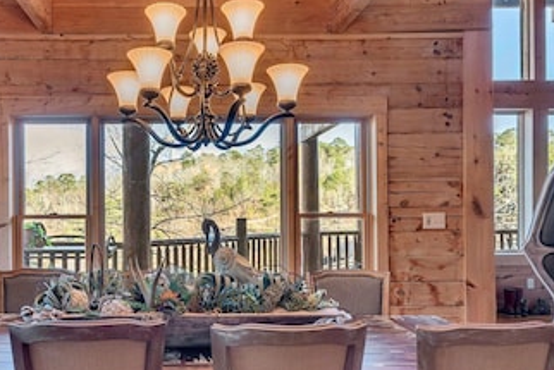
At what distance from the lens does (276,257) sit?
4364 mm

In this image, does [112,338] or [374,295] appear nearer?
[112,338]

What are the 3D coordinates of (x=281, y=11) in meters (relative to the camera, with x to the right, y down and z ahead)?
(0.01, -1.33, 4.30)

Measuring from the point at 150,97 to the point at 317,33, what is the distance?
91.2 inches

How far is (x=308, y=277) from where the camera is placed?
122 inches

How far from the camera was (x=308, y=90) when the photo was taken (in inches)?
171

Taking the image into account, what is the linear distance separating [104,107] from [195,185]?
932 mm

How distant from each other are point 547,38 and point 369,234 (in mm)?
2550

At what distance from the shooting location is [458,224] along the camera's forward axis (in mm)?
4514

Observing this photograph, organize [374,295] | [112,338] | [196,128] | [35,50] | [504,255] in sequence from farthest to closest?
[504,255], [35,50], [374,295], [196,128], [112,338]

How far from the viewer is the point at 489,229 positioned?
4521mm

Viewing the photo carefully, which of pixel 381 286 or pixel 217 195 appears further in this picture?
pixel 217 195

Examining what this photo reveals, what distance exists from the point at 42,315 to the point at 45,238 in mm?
2230

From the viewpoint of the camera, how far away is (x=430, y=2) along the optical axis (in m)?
4.51

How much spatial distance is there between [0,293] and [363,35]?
3256mm

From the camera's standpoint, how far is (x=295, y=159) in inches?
173

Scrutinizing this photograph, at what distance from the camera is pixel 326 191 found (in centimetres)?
449

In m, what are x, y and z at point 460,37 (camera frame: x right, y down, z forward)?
(1.38, -1.14, 4.57)

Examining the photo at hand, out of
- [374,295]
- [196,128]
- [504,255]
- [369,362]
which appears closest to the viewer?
[369,362]

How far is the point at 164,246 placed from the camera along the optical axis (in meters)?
4.31

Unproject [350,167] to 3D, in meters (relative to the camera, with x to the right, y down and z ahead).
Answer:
(0.56, -0.13, 4.57)

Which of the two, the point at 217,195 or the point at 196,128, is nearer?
the point at 196,128

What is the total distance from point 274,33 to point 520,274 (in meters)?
3.15
